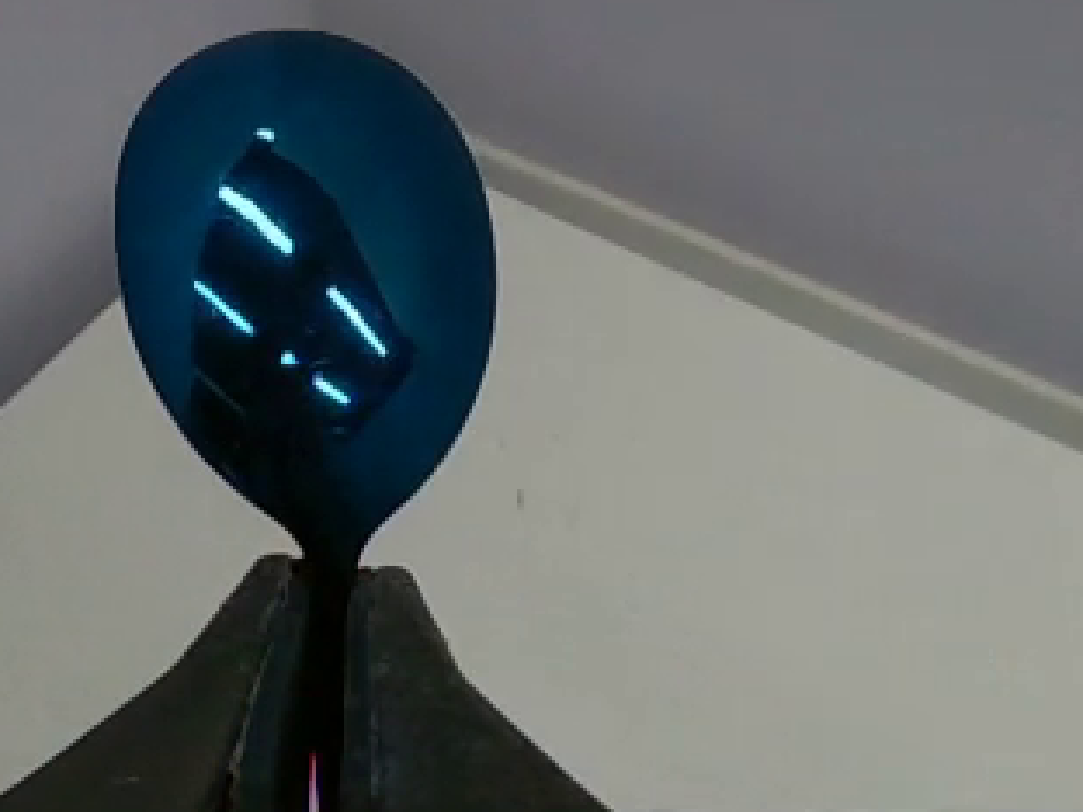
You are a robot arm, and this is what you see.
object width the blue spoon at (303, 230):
4.3 centimetres.
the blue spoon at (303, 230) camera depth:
12.4 centimetres.
